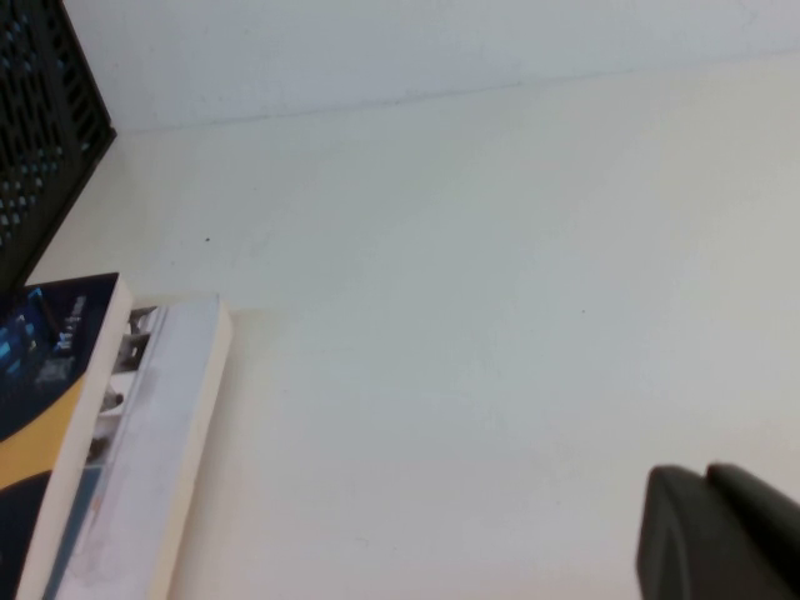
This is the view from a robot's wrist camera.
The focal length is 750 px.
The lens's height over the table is 246 mm.
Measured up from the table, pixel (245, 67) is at 41 mm.
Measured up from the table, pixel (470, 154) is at 0 mm.
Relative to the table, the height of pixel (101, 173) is 0 mm.
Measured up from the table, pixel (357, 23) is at 62 mm.
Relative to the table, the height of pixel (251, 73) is 36 mm.
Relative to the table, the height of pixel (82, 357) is 46 mm.
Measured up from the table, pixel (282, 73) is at 33 mm.
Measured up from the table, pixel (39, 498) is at 43 mm.
